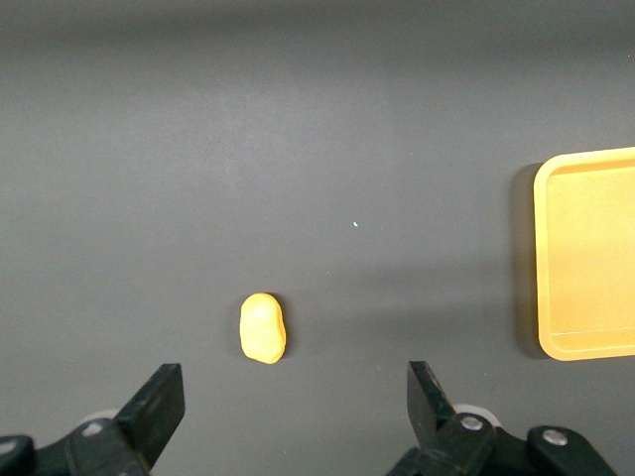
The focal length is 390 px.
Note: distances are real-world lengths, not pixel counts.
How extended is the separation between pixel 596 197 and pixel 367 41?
1.172ft

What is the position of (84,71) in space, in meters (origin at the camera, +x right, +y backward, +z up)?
(-0.304, -0.491, 0.220)

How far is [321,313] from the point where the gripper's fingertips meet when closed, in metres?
0.365

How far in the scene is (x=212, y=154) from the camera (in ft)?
1.644

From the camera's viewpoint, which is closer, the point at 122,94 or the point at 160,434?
the point at 160,434

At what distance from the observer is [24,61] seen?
49.1cm

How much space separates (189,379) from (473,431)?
51.9cm

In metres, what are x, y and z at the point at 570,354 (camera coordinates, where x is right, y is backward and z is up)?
(0.324, -0.495, -0.146)

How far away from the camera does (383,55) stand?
480mm

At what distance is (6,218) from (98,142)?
0.169 m

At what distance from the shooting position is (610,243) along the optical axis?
50.1 cm

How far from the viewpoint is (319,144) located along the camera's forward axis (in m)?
0.496

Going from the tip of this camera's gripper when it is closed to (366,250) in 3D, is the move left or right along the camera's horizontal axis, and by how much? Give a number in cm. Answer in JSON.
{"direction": "right", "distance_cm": 7.2}

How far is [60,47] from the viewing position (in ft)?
1.601

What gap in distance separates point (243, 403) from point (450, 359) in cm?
29.9

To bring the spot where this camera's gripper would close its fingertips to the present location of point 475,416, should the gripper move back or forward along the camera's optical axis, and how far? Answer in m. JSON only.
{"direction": "back", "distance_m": 0.056}

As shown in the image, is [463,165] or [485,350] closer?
[463,165]

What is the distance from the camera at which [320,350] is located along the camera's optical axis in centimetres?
53.4

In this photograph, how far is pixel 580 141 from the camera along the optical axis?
487 mm

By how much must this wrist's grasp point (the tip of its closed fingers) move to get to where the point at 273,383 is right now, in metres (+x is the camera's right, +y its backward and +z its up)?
(-0.057, -0.378, -0.137)

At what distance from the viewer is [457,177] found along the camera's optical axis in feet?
1.632

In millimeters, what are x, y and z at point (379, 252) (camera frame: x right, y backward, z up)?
(78, -513, -13)

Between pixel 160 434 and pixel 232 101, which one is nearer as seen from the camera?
pixel 160 434

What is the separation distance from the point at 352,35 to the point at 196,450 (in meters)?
0.612

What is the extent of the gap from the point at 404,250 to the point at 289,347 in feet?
0.680
